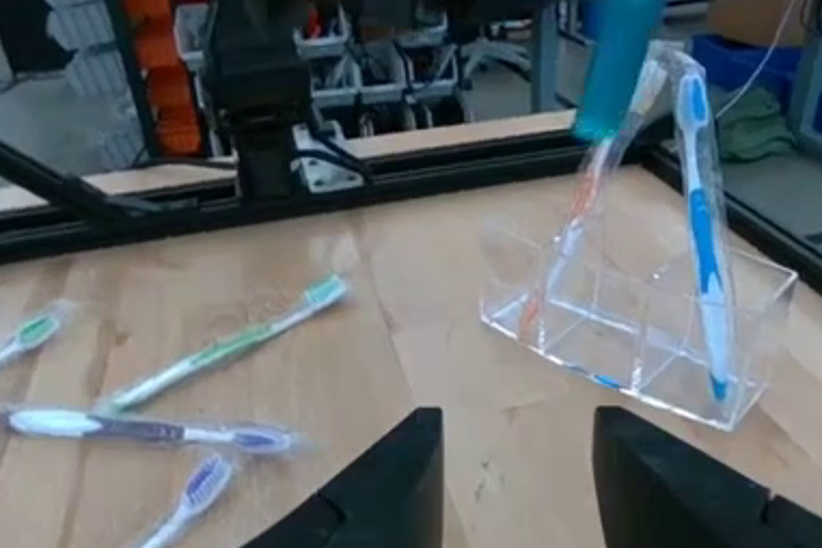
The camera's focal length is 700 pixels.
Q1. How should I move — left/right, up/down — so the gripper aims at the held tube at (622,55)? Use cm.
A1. Right: 6.4 cm / up: 5.5 cm.

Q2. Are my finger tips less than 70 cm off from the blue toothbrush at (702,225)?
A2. Yes.

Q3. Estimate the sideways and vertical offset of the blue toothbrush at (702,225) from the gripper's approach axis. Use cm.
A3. Right: 12.8 cm / down: 3.3 cm.

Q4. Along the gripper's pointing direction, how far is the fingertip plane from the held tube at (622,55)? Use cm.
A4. 22.4 cm.

